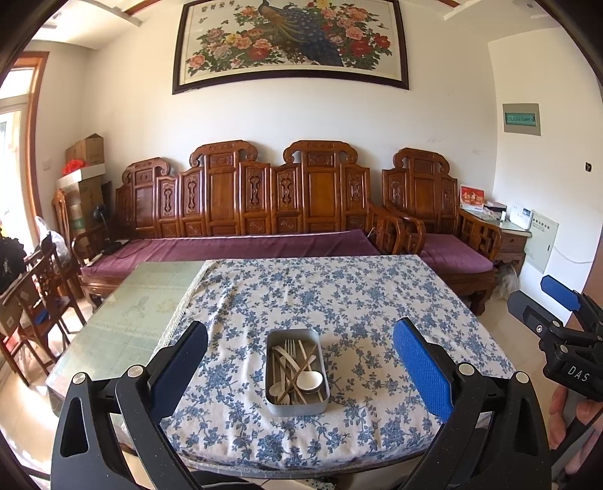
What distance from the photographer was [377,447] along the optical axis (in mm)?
301

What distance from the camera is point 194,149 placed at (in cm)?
148.2

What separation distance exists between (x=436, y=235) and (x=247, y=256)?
1.374 meters

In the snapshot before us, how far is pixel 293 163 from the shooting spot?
1523 mm

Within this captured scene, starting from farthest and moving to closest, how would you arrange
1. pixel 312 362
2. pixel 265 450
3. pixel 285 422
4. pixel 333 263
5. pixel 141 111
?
1. pixel 141 111
2. pixel 333 263
3. pixel 312 362
4. pixel 285 422
5. pixel 265 450

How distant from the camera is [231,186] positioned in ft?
5.064

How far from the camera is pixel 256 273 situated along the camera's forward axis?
89.6cm

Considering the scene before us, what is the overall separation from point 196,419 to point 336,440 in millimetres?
279

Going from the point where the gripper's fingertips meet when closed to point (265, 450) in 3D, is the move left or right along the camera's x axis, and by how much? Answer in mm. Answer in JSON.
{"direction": "left", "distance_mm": 65}

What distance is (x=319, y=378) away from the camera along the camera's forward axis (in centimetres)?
43.8

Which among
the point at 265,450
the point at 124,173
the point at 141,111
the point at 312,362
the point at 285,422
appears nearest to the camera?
the point at 265,450

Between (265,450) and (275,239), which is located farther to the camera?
(275,239)

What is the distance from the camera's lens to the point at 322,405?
1.194 feet

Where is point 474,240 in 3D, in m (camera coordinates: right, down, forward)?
(1.272, -0.116, 1.351)

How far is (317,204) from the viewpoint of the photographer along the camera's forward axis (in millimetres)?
1582

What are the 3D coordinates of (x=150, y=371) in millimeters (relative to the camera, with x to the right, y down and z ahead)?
(-59, 45, 68)

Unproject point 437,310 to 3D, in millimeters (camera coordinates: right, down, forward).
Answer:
(450, 178, 656)

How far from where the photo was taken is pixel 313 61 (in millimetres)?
1221

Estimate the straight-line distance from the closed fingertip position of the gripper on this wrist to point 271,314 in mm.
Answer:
565

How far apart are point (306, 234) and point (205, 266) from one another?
0.799 meters

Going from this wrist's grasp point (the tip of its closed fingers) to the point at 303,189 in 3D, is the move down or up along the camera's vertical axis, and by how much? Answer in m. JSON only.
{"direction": "up", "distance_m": 0.501}

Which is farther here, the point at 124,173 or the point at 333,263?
the point at 124,173

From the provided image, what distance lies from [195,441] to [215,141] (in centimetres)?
172.6

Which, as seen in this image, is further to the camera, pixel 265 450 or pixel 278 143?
pixel 278 143

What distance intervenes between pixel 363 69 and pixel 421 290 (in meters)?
1.568

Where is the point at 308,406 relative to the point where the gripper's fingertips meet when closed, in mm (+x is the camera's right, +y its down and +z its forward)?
(13, 238, 229)

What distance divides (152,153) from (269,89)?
3.440ft
